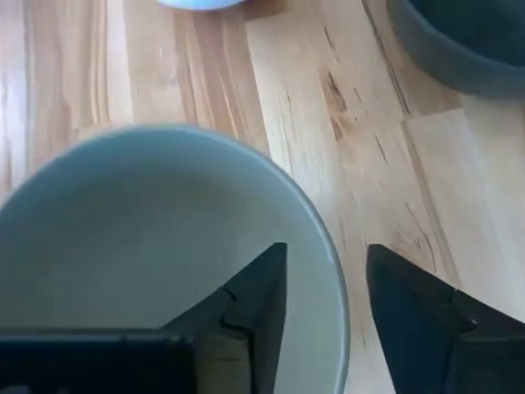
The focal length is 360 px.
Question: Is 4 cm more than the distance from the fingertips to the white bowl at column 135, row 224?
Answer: no

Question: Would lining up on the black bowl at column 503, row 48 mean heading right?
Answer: yes

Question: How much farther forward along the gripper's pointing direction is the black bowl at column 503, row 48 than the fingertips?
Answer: About 16.1 cm.

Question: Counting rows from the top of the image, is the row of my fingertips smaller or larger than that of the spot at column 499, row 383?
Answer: Smaller.

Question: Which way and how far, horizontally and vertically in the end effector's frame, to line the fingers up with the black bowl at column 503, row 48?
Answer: Right 12.6 cm; up 7.1 cm.

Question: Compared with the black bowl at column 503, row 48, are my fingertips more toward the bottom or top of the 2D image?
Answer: Bottom.

